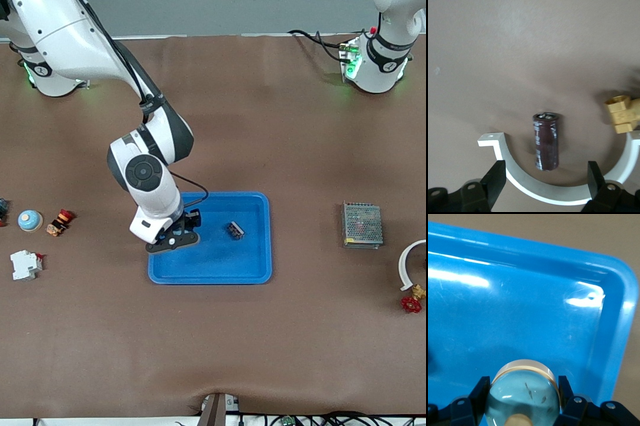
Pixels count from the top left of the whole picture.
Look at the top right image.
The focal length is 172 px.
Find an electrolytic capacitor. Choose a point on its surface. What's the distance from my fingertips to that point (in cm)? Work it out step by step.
Where the fingertips would meet: at (546, 172), depth ~ 16.4 cm
Electrolytic capacitor: at (545, 141), depth ~ 18.5 cm
Forward = object depth - fingertip depth = 18.5 - 16.4 = 2.1 cm
Right of the fingertips ~ -0.2 cm
Down from the fingertips ~ -2.6 cm
Straight-line distance = sqrt(forward**2 + right**2 + down**2) = sqrt(2.1**2 + (-0.2)**2 + (-2.6)**2) = 3.3 cm
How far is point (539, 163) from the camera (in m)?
0.192
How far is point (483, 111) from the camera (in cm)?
21.2
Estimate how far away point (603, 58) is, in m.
0.179
